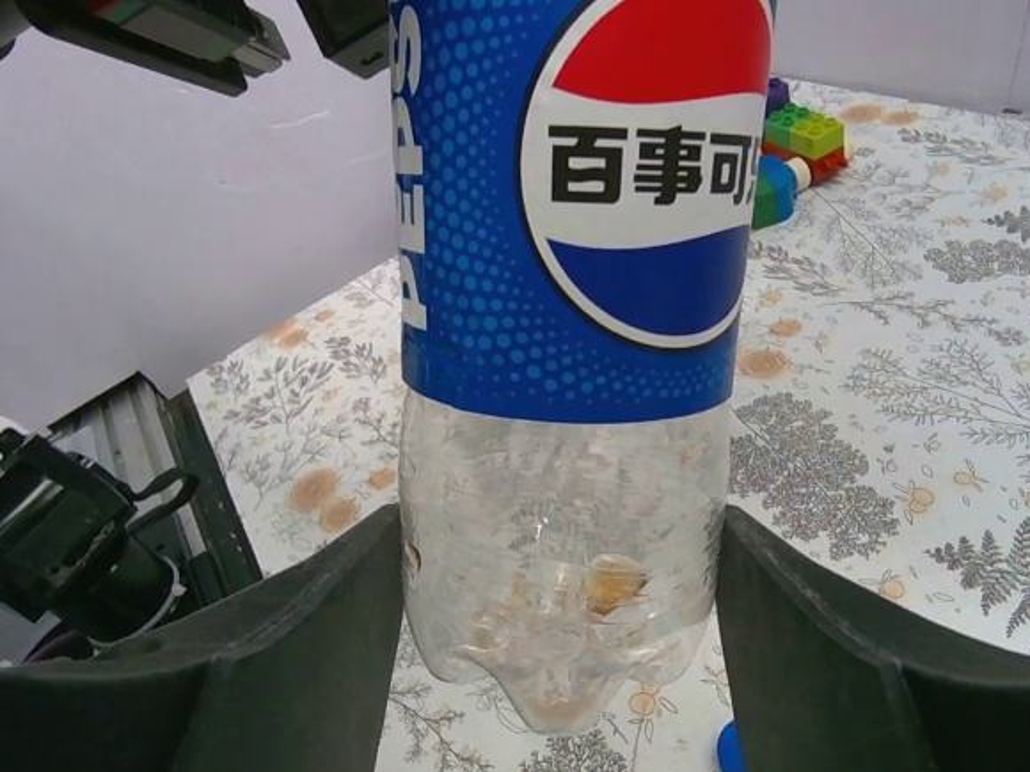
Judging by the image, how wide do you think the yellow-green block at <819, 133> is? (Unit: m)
Looks like 0.042 metres.
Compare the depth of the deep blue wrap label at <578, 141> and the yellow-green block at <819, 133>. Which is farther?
The more distant is the yellow-green block.
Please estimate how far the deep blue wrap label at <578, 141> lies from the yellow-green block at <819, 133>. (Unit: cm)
Just about 56.1 centimetres.
